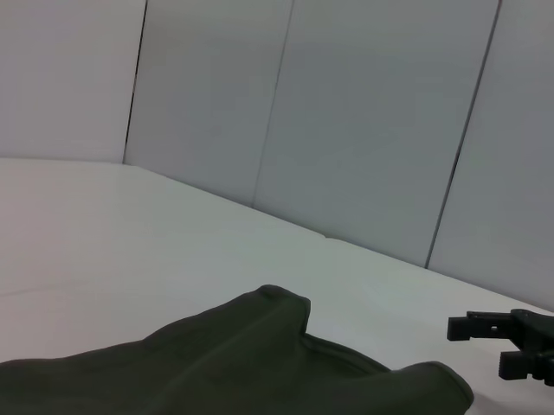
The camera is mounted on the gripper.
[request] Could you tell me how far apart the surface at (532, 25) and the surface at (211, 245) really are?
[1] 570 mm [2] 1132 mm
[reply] 1
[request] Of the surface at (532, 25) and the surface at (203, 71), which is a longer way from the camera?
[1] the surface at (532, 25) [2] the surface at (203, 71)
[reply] 2
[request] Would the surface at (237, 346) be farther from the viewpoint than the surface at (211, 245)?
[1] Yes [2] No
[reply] 2
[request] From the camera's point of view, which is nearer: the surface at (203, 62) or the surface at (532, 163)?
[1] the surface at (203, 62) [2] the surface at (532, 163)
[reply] 2
